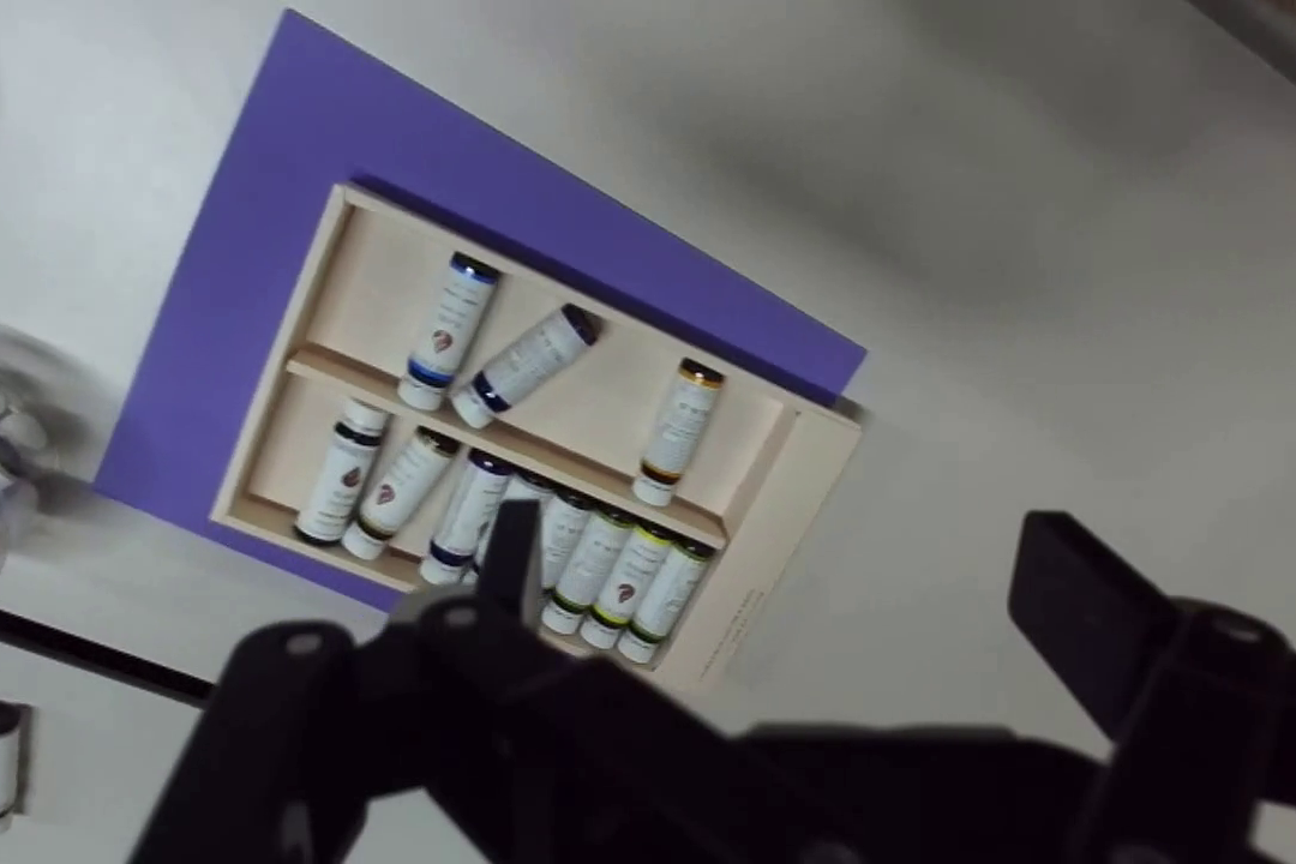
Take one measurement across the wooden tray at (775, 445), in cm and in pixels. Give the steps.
Real size ≈ 28.8 cm
Edge pixels: (272, 349), (787, 558)
Size in pixels = √((787 - 272)² + (558 - 349)²) = 556 px
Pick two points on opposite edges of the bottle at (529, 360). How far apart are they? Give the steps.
Real size ≈ 8.2 cm
Edge pixels: (460, 415), (589, 315)
Size in pixels = √((589 - 460)² + (415 - 315)²) = 163 px
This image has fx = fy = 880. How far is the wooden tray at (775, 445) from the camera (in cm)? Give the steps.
Depth = focal length × real size / size in pixels = 880 × 28.8 / 556 = 45.6 cm
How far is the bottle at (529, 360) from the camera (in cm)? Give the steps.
Depth = focal length × real size / size in pixels = 880 × 8.2 / 163 = 44.3 cm
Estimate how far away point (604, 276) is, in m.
0.45
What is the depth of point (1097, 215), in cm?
46.8
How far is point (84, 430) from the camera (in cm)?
44.6
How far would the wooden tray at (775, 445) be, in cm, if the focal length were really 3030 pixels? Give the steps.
Depth = focal length × real size / size in pixels = 3030 × 28.8 / 556 = 156.9 cm
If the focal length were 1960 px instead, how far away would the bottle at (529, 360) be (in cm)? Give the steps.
Depth = focal length × real size / size in pixels = 1960 × 8.2 / 163 = 98.6 cm
